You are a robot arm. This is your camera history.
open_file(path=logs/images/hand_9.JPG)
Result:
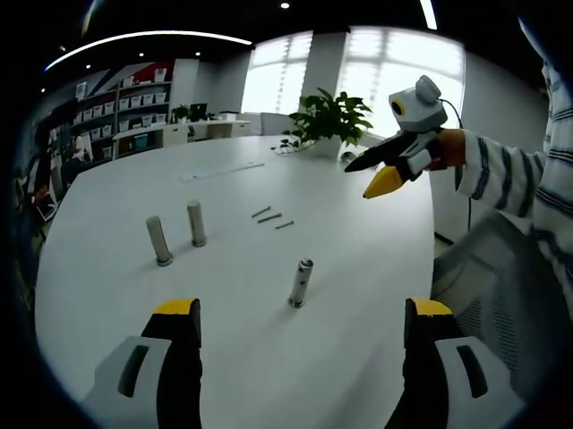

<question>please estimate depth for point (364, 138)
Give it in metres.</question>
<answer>2.35m</answer>
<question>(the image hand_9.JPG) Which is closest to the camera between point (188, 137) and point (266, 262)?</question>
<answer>point (266, 262)</answer>
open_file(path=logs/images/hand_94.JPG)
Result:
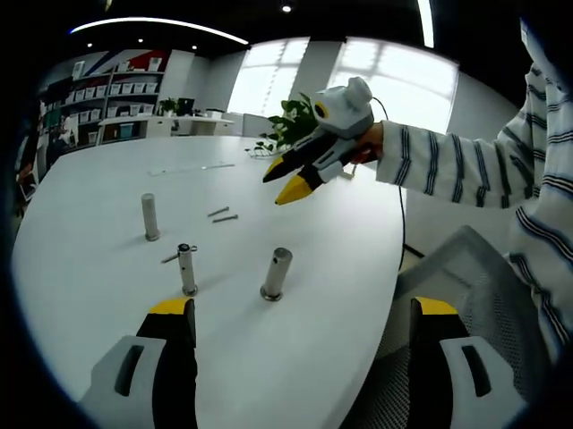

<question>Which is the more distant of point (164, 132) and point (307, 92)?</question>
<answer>point (307, 92)</answer>
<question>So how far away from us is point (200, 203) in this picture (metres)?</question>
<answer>0.34m</answer>
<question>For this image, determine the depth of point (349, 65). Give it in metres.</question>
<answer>2.06m</answer>
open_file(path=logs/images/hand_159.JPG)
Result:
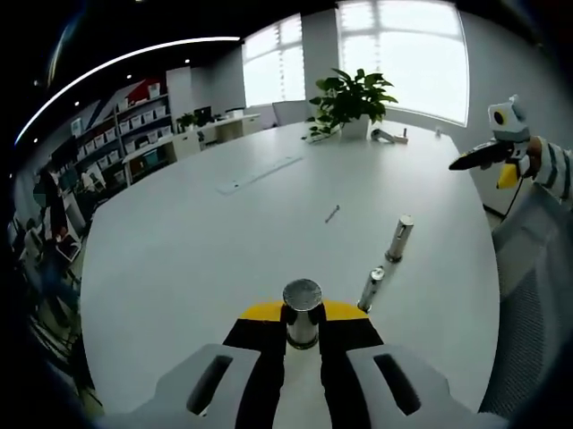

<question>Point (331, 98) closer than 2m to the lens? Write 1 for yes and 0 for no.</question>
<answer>1</answer>
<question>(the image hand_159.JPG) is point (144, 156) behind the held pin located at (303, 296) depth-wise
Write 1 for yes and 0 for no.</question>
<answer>1</answer>
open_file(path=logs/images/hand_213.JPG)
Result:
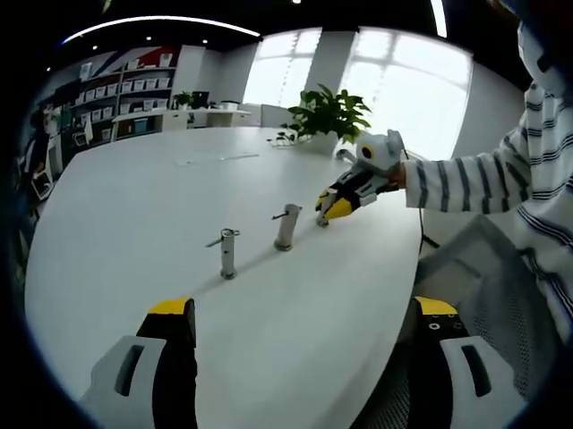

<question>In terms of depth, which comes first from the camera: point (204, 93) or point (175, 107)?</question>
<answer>point (175, 107)</answer>
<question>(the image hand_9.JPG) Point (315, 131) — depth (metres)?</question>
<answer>0.84m</answer>
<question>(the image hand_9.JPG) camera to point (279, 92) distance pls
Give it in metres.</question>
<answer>3.08m</answer>
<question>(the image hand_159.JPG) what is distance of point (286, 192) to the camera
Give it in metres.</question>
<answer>0.41m</answer>
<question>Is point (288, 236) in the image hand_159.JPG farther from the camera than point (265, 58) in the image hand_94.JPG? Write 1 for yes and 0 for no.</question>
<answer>0</answer>
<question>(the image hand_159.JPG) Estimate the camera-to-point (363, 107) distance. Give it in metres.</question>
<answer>0.69m</answer>
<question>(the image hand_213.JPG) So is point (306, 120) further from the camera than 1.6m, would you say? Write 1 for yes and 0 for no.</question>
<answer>0</answer>
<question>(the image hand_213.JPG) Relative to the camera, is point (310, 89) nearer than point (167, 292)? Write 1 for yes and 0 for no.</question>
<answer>0</answer>
